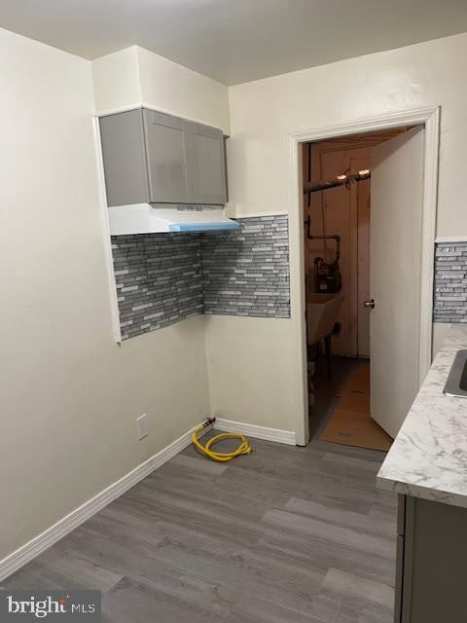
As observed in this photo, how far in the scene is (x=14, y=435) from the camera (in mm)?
1982

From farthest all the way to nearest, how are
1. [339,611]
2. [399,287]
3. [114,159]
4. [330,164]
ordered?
[330,164] > [399,287] > [114,159] > [339,611]

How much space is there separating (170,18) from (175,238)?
1.26m

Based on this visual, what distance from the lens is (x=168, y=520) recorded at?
2.29m

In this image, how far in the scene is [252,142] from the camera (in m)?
2.80

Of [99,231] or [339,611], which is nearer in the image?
[339,611]

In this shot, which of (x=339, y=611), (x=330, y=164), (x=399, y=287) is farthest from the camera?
(x=330, y=164)

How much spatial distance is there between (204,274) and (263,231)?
54 centimetres

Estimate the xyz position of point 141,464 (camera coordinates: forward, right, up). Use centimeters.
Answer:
(269, -55, -92)

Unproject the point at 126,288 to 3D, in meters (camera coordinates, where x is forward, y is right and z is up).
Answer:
(2.49, -0.59, 0.13)

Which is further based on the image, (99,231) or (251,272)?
(251,272)

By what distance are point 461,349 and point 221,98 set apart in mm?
1986

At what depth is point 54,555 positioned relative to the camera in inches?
81.7

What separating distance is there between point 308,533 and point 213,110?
2373 mm

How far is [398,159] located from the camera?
2.66m

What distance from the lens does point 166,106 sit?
230 centimetres

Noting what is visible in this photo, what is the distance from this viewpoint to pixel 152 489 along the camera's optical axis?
258 centimetres

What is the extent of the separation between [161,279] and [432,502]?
2023mm

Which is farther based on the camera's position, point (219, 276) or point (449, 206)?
point (219, 276)

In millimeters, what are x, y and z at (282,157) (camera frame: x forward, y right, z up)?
(2713, 299, 937)

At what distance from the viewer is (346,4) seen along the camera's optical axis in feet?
5.92

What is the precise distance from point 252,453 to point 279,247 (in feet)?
4.42

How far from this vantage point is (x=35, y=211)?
2.02 meters
